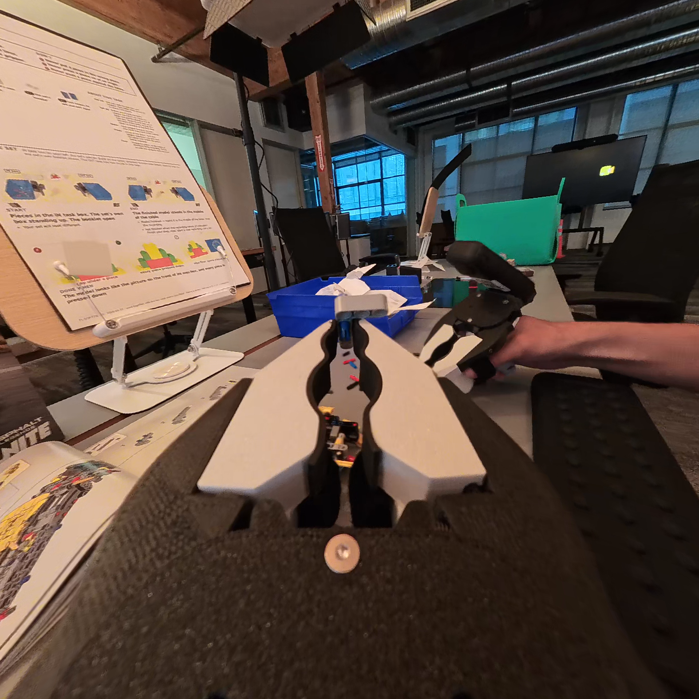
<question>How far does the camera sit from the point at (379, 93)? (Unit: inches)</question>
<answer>195.9 in</answer>
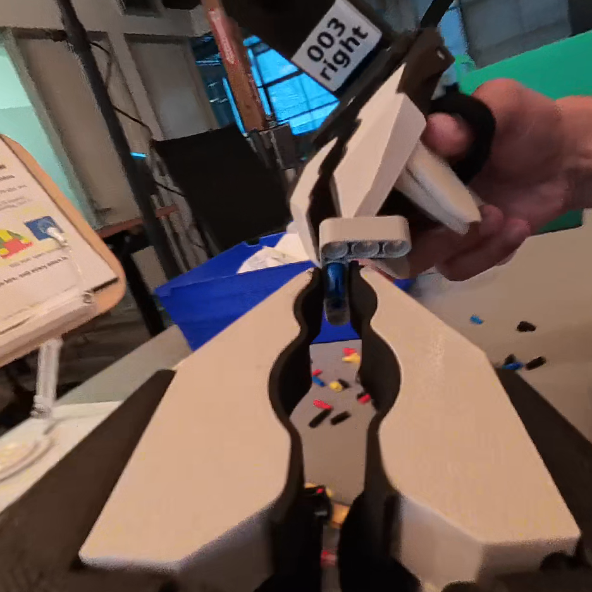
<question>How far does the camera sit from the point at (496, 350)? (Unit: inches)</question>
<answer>16.8 in</answer>
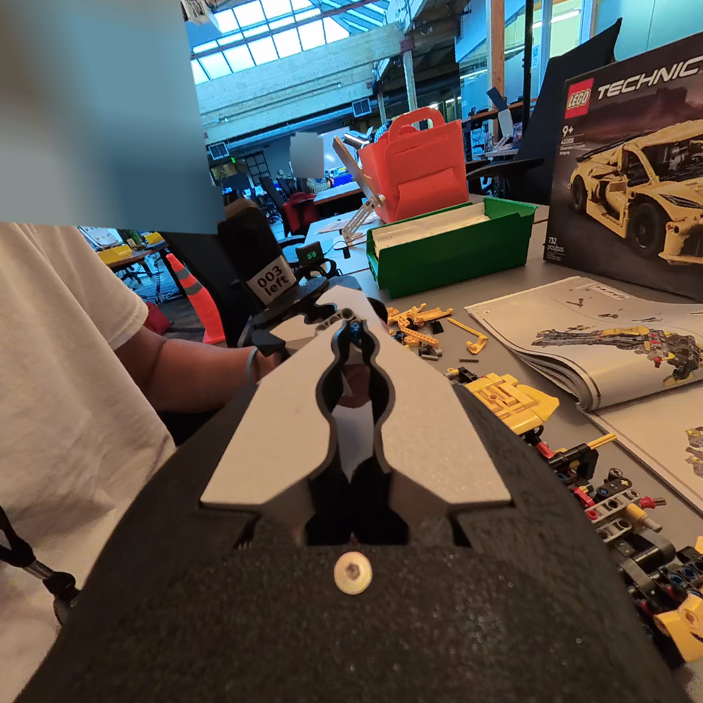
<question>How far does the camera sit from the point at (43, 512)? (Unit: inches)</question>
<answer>9.4 in</answer>
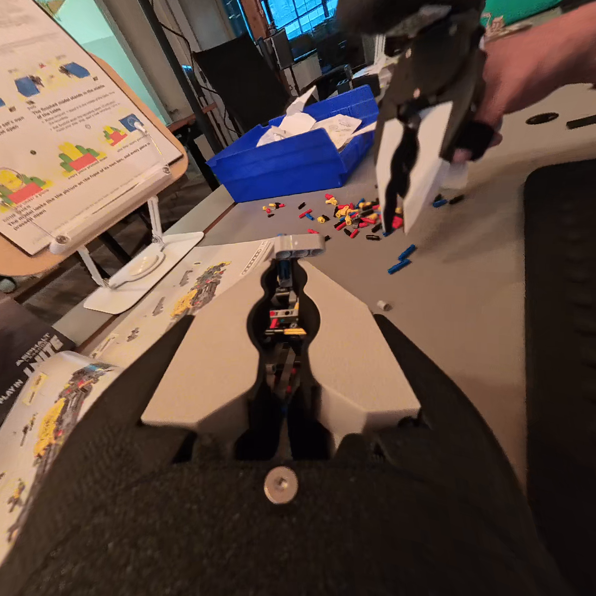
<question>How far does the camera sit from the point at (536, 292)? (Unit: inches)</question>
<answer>8.0 in</answer>
